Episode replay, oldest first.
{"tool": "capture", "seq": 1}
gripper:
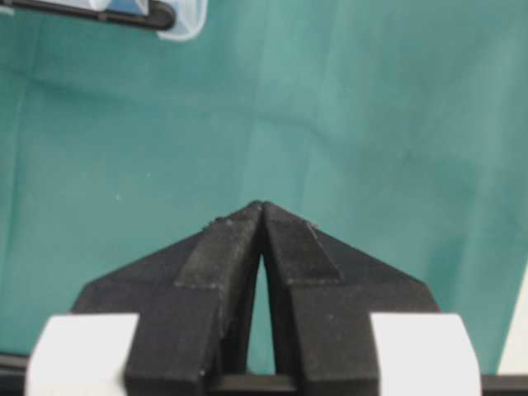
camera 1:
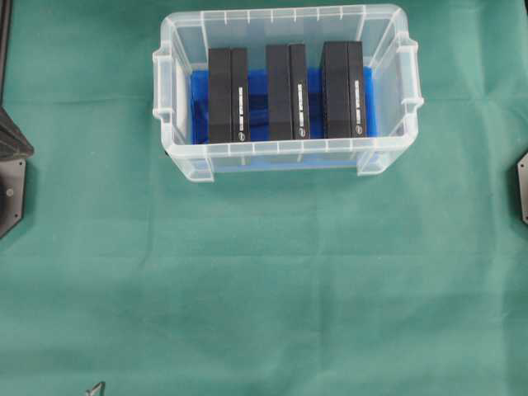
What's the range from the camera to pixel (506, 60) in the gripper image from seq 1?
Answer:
roughly 0.502 m
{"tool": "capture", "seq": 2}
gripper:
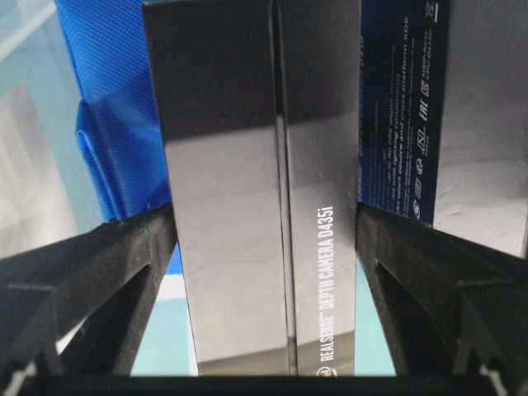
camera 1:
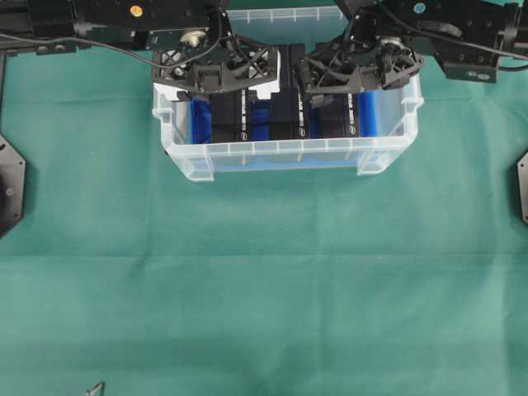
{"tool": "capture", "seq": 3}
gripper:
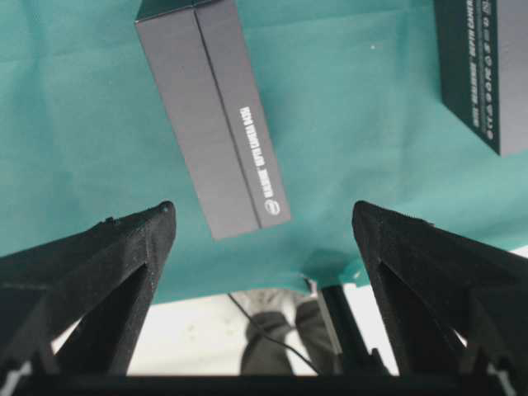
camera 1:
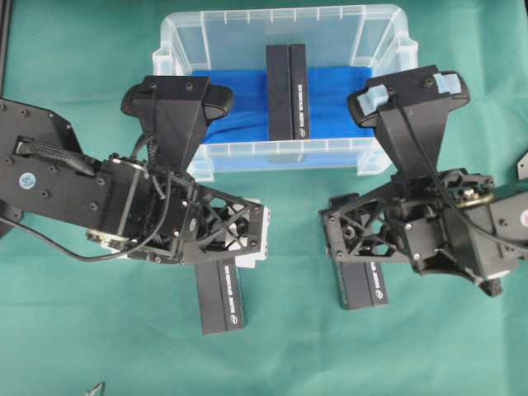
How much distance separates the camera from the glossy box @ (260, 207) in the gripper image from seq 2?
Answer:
roughly 0.149 m
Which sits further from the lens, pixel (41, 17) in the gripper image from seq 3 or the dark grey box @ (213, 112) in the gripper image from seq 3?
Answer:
pixel (41, 17) in the gripper image from seq 3
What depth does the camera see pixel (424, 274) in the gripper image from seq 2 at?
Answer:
roughly 0.108 m
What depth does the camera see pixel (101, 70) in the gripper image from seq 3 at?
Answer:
roughly 0.365 m
